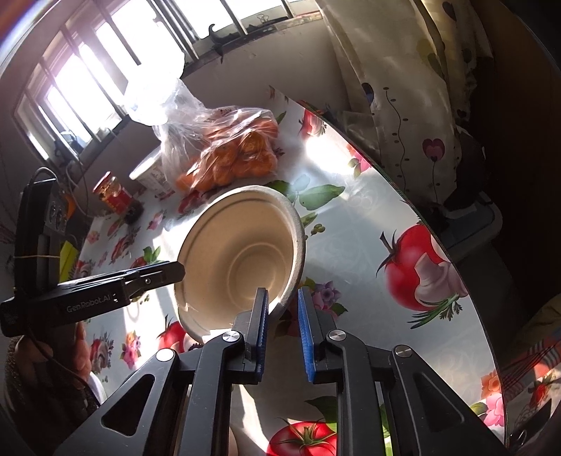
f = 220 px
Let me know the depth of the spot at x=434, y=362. Roughly 99 millimeters from the viewpoint.
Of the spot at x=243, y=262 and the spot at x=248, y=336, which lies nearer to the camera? The nearer one is the spot at x=248, y=336.
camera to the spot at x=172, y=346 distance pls Roughly 194 millimeters from the viewpoint.
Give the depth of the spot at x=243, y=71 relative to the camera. The spot at x=243, y=71 sits about 424 millimeters away.
